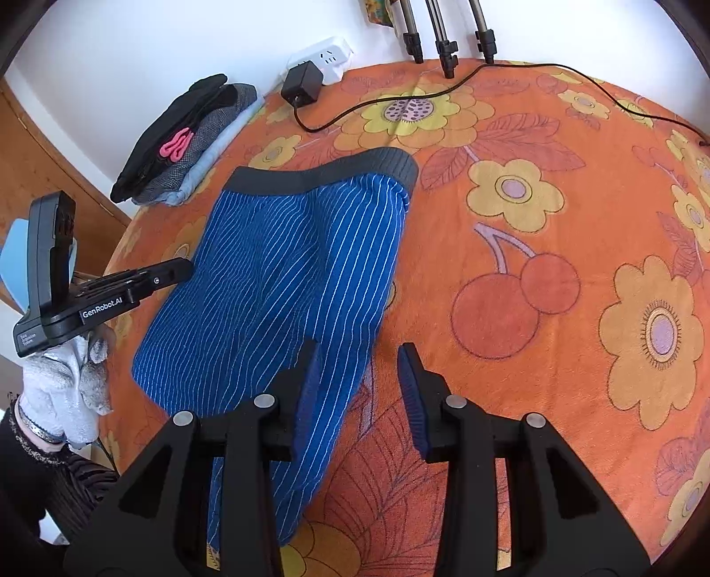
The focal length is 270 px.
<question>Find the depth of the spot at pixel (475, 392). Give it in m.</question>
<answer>0.112 meters</answer>
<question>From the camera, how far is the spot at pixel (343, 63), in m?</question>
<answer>0.313 meters</answer>
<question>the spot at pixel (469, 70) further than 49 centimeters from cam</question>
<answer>no</answer>
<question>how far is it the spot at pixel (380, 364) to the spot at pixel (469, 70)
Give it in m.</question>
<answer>0.363 meters</answer>
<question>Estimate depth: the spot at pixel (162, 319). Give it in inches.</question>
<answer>7.2 inches</answer>
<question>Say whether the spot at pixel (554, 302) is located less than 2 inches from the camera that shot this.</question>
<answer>no</answer>
